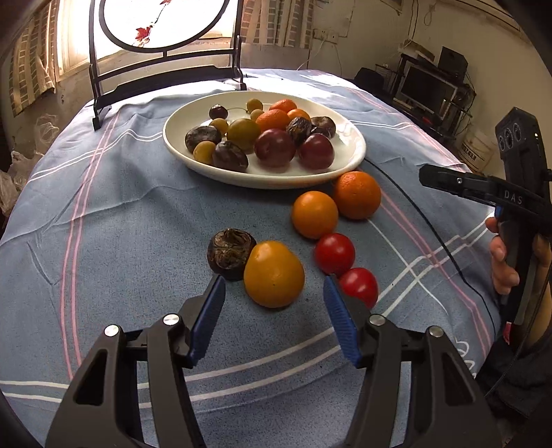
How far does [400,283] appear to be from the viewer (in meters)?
0.151

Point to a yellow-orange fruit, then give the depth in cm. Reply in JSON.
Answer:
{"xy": [273, 274], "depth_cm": 11.9}

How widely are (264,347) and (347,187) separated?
5.43 inches

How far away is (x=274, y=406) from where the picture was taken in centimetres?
9.0

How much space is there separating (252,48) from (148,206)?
46.97 inches

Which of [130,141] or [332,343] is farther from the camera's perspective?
[130,141]

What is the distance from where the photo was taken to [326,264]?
0.459 ft

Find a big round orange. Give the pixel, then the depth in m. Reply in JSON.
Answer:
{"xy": [357, 195], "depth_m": 0.166}

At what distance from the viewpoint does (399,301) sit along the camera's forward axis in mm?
141

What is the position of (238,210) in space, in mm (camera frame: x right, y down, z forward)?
(-30, -14, 182)

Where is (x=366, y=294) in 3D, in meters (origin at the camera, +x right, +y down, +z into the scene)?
(0.058, 0.043, 0.119)

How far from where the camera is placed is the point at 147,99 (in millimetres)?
361

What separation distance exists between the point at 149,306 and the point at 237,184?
122 mm

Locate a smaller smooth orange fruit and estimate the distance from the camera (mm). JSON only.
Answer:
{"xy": [315, 214], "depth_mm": 153}

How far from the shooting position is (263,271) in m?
0.121

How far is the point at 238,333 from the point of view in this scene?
119mm

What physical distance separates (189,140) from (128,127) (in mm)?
147

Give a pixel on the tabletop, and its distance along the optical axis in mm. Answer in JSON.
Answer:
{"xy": [121, 221], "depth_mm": 161}

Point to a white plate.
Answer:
[348,157]

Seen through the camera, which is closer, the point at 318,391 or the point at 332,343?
the point at 318,391

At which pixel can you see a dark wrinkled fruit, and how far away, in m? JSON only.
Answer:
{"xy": [229, 254], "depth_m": 0.134}

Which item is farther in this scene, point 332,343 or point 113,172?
point 113,172

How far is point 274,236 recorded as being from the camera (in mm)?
170
